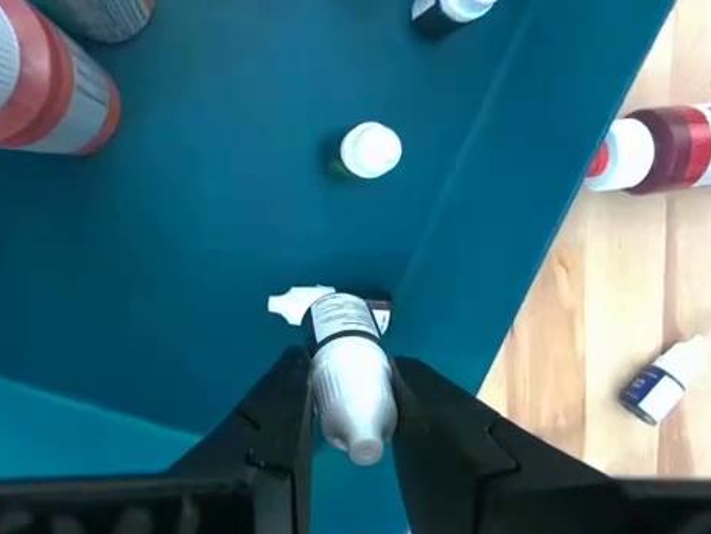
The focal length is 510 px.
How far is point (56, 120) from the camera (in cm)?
11.8
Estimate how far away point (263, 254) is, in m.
0.200
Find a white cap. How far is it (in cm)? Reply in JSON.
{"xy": [629, 145], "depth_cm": 19.0}
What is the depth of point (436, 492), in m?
0.080
